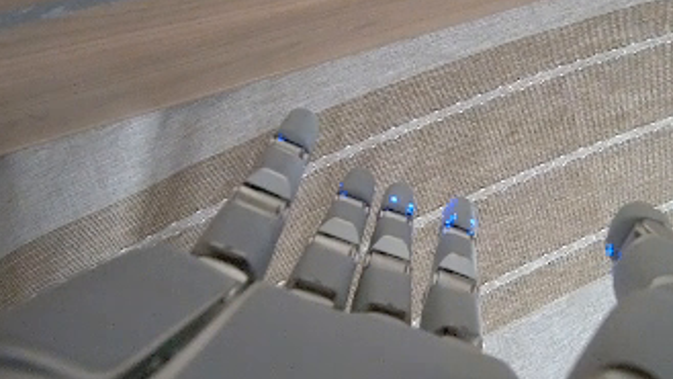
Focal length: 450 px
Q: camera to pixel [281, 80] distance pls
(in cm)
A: 56.7 centimeters
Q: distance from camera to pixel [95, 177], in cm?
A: 56.7 centimeters
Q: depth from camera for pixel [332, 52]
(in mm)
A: 533 millimeters
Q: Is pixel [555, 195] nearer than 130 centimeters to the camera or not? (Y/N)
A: Y
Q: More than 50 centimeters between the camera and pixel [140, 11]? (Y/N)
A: N
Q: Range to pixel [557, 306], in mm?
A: 559 millimeters
